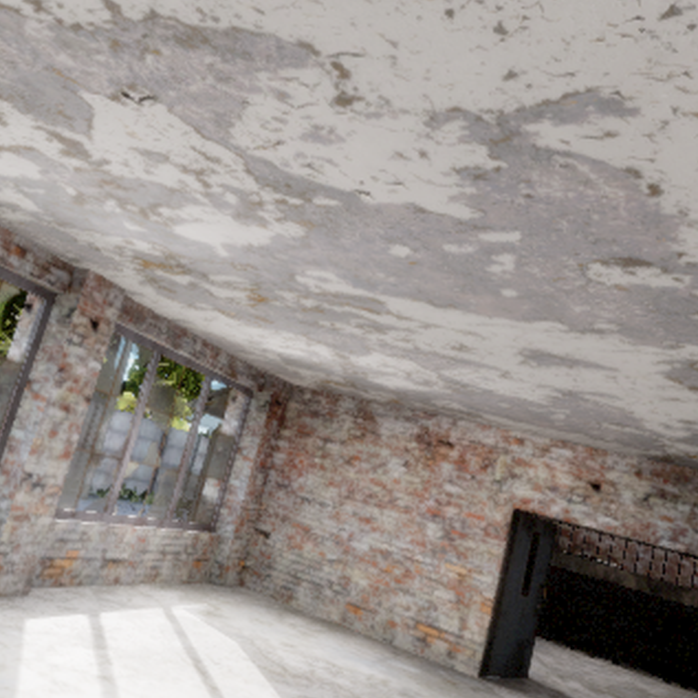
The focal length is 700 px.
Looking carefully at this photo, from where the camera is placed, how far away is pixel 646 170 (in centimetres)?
273

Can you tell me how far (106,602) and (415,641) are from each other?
4374mm

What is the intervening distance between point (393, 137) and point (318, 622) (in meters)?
8.31

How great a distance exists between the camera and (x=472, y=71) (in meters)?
2.35

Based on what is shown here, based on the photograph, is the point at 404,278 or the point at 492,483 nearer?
the point at 404,278

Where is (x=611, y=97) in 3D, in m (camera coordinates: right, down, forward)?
(0.80, -0.79, 2.35)

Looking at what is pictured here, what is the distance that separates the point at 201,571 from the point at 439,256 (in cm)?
744

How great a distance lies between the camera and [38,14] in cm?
251

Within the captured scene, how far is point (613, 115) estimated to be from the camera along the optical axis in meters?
2.44

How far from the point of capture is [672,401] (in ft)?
20.1

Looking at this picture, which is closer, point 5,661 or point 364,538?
point 5,661

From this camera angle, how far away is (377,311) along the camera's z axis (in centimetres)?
558

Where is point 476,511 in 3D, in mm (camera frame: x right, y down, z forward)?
(1654, 2205, 9903)

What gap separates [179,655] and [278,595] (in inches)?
170

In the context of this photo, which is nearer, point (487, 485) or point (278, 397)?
point (487, 485)

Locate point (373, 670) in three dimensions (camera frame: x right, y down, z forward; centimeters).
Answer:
(22, 357, 798)

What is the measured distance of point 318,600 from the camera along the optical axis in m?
10.2

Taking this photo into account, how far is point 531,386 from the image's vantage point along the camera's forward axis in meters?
6.90

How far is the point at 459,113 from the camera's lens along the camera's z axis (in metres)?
2.61

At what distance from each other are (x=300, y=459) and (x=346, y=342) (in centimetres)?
433

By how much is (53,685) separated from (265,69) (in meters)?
4.28

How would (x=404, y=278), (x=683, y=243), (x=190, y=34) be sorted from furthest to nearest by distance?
(x=404, y=278)
(x=683, y=243)
(x=190, y=34)

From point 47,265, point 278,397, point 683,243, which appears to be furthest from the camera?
point 278,397
